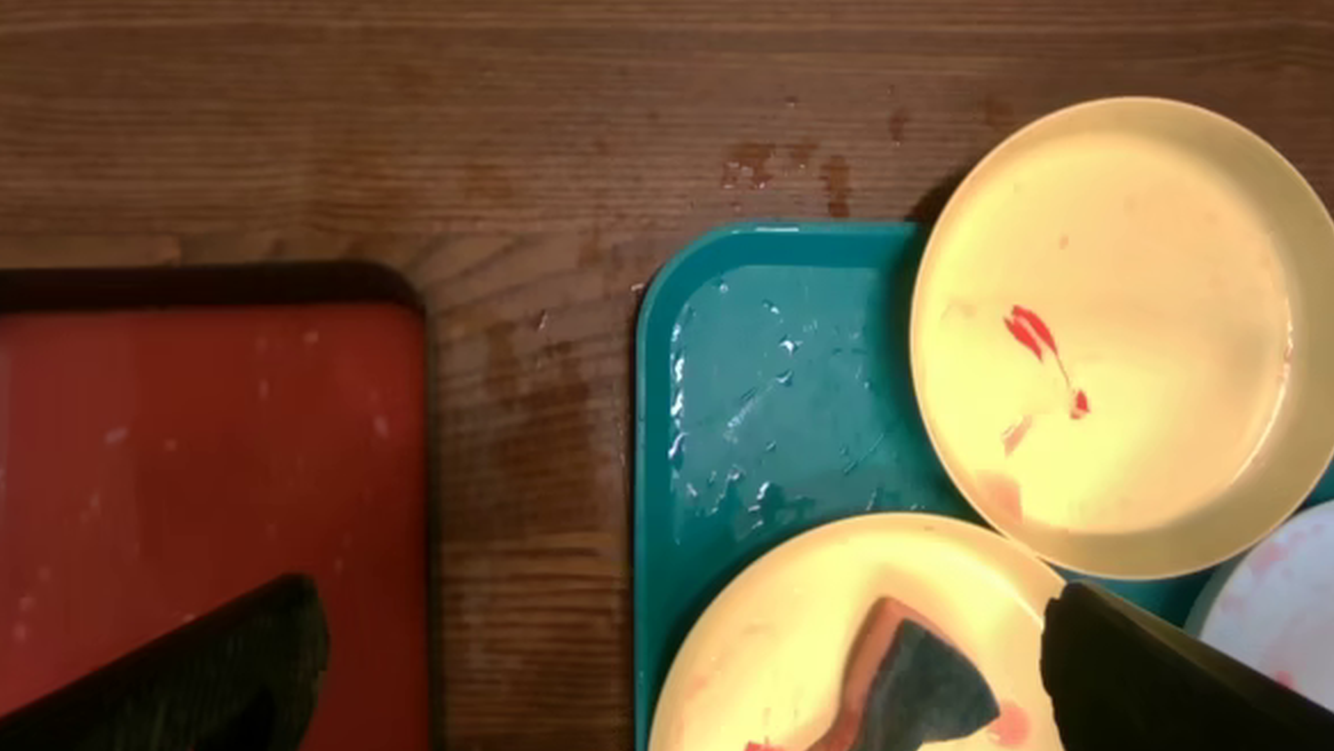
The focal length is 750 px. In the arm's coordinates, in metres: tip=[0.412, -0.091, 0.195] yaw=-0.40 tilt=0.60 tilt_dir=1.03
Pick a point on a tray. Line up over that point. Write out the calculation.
Tray: at (783, 449)
Going straight down, the gripper lands at: (633, 508)
Gap right in the picture ≈ 0.060 m
Gap up in the picture ≈ 0.023 m
Picture right, in the arm's axes = (cos(yaw), sin(yaw)) = (cos(-0.40), sin(-0.40)) = (0.921, -0.389)
Picture up, in the arm's axes = (-sin(yaw), cos(yaw)) = (0.389, 0.921)
Move = gap right * picture right + gap up * picture up = 0.060 * (0.921, -0.389) + 0.023 * (0.389, 0.921) = (0.064, -0.002) m
Goal = tip + move = (0.412, -0.091) + (0.064, -0.002) = (0.476, -0.093) m
Distance to move = sqrt(0.064^2 + (-0.002)^2) = 0.064 m
Already lined up (within 0.02 m)? 0.064 >= 0.02, so no
